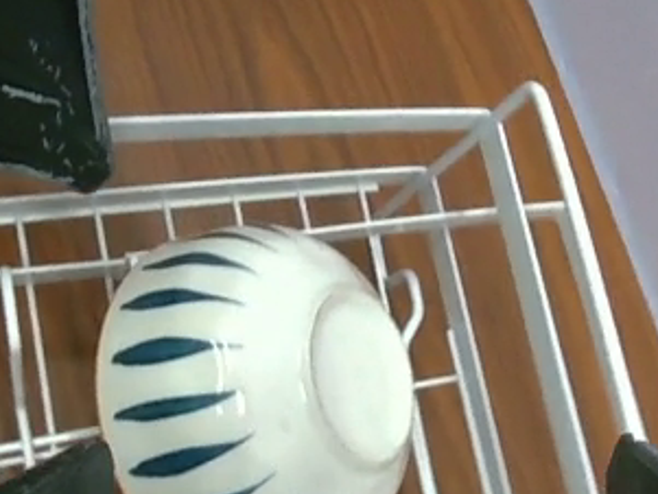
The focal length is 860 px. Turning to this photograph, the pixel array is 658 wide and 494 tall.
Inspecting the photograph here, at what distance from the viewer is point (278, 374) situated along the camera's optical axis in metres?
0.226

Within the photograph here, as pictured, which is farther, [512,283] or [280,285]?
[512,283]

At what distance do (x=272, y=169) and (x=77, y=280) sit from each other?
0.101m

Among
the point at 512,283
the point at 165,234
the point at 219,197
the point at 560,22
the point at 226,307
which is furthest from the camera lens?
the point at 560,22

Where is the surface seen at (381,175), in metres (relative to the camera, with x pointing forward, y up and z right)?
(0.350, 0.028, 0.021)

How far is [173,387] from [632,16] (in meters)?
0.321

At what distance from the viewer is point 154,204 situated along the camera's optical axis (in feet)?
1.066

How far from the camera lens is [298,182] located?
1.109 ft

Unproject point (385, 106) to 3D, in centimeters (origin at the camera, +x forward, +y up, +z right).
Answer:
(43.0, 6.8, 2.8)

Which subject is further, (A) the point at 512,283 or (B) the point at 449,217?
(A) the point at 512,283

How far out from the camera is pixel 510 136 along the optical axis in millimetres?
451

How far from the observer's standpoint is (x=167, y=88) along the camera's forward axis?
0.392 metres

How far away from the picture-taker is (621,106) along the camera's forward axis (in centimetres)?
44.9

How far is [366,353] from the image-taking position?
0.258m

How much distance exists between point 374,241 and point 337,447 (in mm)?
177

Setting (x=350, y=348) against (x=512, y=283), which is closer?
(x=350, y=348)

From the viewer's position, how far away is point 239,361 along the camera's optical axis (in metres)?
0.225

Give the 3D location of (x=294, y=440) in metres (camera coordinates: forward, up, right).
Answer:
(0.225, -0.051, -0.009)

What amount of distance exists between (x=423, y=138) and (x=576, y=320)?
119 mm

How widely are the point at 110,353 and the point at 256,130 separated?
9.1 centimetres

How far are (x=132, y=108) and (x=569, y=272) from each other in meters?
0.226

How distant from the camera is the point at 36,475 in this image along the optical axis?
120 mm

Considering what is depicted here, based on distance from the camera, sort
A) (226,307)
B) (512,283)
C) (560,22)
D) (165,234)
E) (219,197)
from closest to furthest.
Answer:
(226,307), (219,197), (165,234), (512,283), (560,22)
